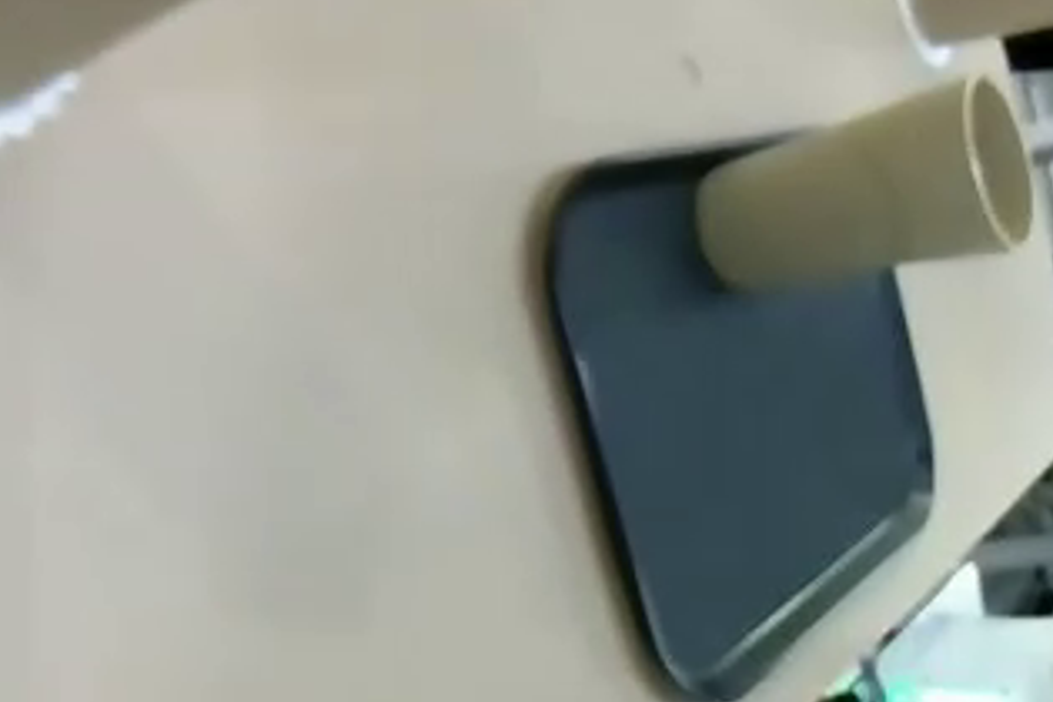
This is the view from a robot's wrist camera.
<question>Looking at the picture, what's the actual width of the cup near (907, 182)?</question>
<answer>~71 mm.</answer>
<question>How far does the cup near (907, 182) extend at its longest?</question>
<answer>~173 mm.</answer>
<question>Range to the black tray?</question>
<answer>~638 mm.</answer>
